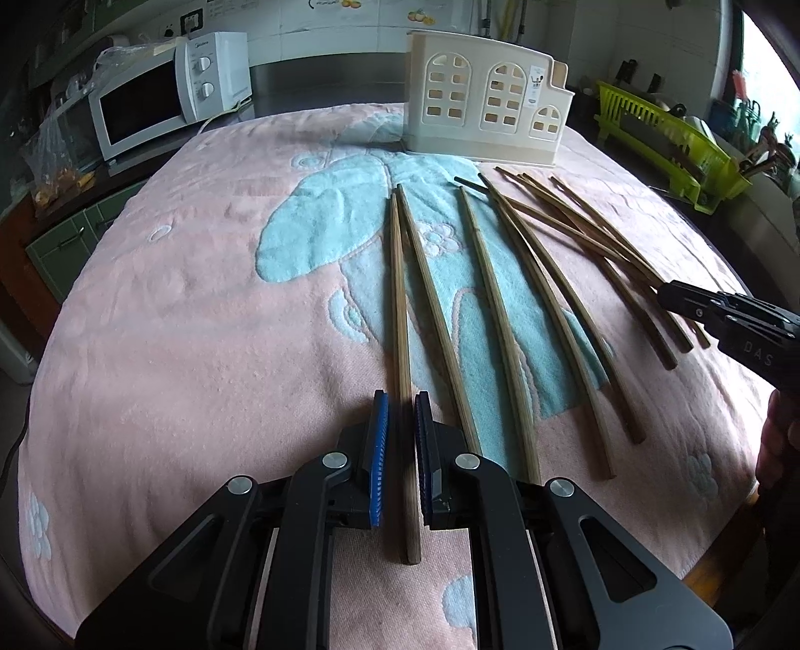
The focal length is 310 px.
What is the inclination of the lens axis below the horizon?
approximately 52°
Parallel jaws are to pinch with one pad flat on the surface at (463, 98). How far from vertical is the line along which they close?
approximately 90°
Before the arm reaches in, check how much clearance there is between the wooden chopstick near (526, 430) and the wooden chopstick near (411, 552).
approximately 4.0 centimetres
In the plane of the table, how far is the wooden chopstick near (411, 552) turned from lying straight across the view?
approximately 88°
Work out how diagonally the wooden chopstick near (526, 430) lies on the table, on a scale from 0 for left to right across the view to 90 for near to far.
approximately 85°
